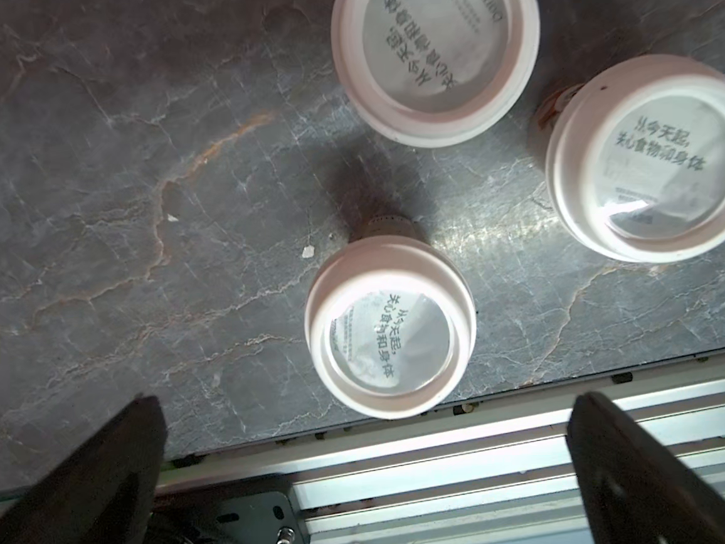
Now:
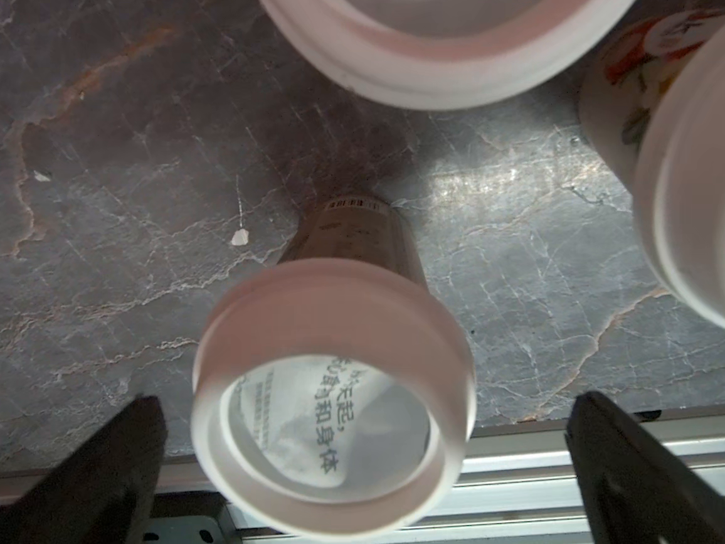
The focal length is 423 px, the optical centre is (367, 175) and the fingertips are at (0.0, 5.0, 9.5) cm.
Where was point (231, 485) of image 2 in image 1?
[334, 383]
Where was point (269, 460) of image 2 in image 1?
[351, 368]
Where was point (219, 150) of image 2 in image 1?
[295, 190]
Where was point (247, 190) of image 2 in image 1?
[313, 217]
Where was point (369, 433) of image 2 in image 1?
[411, 355]
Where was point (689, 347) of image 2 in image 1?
[636, 312]
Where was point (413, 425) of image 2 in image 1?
[439, 342]
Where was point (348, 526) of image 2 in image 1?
[403, 407]
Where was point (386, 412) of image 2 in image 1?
[420, 341]
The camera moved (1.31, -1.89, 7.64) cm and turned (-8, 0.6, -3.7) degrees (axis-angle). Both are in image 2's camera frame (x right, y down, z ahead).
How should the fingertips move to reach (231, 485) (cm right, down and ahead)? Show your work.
Same point in image 1: (334, 383)
Lens distortion: small
With the camera's turn undone = (334, 383) rotated by (8, -0.6, 3.7) degrees = (321, 312)
Parallax in y = 312 - 485 = -173 px
Pixels from centre = 312 - 175 = 137 px
Depth = (focal length * move down - pixels from centre * move ahead) / parallax = (423 * (-1.89) - 137 * 7.64) / (-173) = (-799.47 - 1046.68) / (-173) = -1846.15 / (-173) = 10.7 cm
Right of the camera: about -3.5 cm
Down from the camera: about 7.4 cm
Offset = (right, down, depth) - fingertips = (-3.5, 7.4, 10.7) - (0.0, 5.0, 9.5) = (-3.5, 2.4, 1.2) cm
Between the fingers? no
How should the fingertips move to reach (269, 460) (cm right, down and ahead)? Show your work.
Same point in image 1: (351, 368)
Lens distortion: small
With the camera's turn undone = (351, 368) rotated by (8, -0.6, 3.7) degrees = (338, 299)
Parallax in y = 299 - 460 = -161 px
Pixels from centre = 299 - 175 = 124 px
Depth = (focal length * move down - pixels from centre * move ahead) / parallax = (423 * (-1.89) - 124 * 7.64) / (-161) = (-799.47 - 947.36) / (-161) = -1746.83 / (-161) = 10.8 cm
Right of the camera: about -2.5 cm
Down from the camera: about 6.8 cm
Offset = (right, down, depth) - fingertips = (-2.5, 6.8, 10.8) - (0.0, 5.0, 9.5) = (-2.5, 1.8, 1.3) cm
Between the fingers? no
